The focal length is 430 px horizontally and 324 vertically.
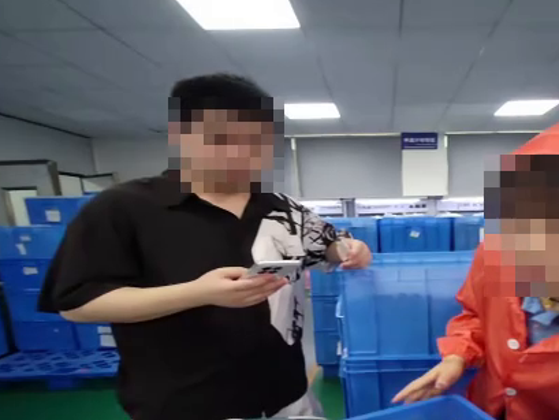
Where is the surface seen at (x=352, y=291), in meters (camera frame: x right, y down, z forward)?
(0.163, 0.245, 0.956)

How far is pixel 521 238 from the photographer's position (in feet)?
1.780

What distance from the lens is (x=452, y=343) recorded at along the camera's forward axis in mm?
686

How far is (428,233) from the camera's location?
7.690 feet

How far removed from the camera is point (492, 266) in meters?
0.581

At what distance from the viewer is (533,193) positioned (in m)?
0.422

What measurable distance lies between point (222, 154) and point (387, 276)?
1.562 feet

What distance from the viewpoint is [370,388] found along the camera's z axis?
37.56 inches

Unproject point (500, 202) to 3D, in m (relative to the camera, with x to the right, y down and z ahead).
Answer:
(0.248, -0.016, 0.450)

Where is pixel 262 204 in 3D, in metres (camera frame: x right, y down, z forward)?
(-0.031, -0.013, 1.038)

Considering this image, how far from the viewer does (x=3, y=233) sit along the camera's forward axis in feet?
10.702

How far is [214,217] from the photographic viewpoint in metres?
0.976

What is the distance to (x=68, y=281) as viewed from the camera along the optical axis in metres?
0.880
